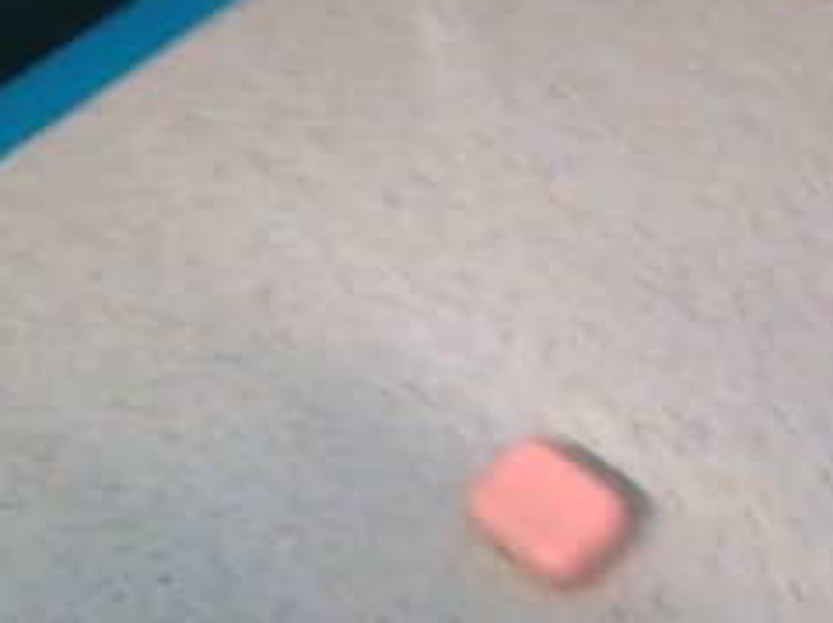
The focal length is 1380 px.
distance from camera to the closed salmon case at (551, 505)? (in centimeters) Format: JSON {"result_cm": 49.9}
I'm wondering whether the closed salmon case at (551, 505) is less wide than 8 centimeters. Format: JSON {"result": true}
